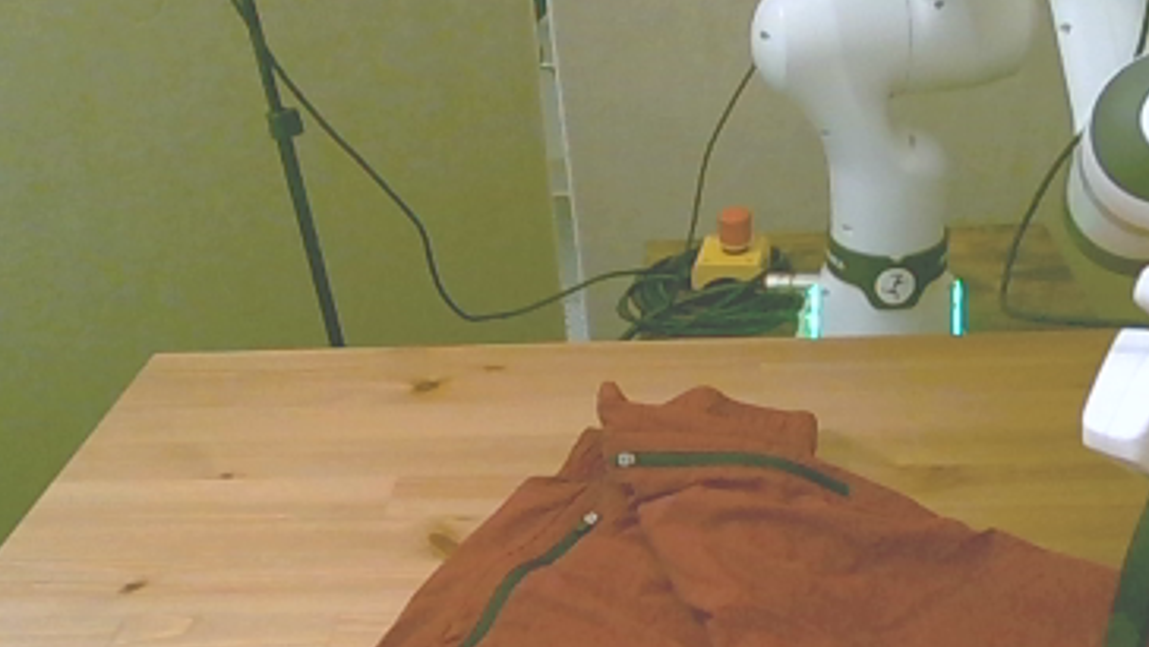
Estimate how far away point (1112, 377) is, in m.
0.611
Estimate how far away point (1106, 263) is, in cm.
76.9
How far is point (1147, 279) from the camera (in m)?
0.630
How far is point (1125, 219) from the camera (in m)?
0.680
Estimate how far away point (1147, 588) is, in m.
0.649
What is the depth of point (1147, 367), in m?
0.600
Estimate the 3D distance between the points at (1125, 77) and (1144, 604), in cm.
27.7
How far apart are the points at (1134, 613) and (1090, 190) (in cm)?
23.3
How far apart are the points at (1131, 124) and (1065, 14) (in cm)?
16.6
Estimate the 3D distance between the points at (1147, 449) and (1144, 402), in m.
0.024
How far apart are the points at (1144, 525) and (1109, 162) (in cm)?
19.3
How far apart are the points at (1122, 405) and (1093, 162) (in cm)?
14.4
